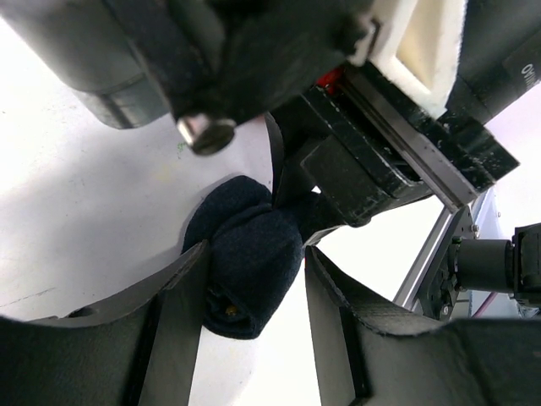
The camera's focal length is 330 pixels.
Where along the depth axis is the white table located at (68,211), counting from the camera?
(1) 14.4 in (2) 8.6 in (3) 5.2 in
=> 3
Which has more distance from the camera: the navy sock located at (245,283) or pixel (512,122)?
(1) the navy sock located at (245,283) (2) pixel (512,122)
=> 2
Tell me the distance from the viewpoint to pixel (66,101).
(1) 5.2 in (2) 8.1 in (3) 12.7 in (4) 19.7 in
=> 1
